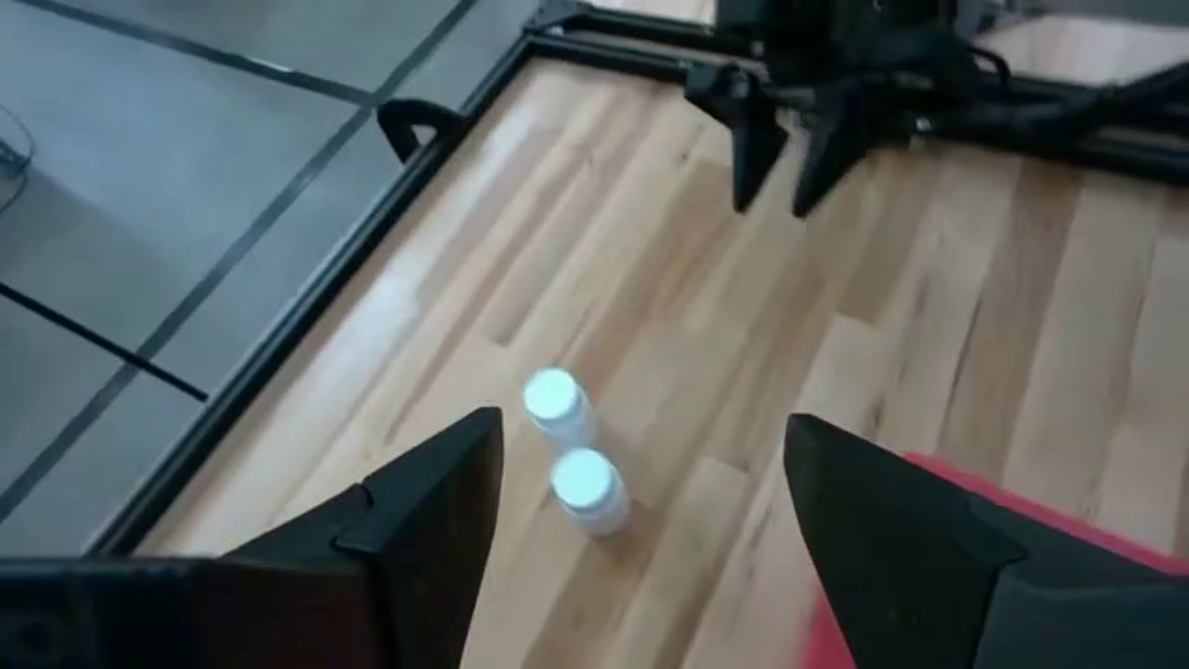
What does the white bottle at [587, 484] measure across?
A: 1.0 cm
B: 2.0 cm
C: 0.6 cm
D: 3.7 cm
D
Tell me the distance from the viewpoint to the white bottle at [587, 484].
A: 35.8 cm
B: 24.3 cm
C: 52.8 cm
A
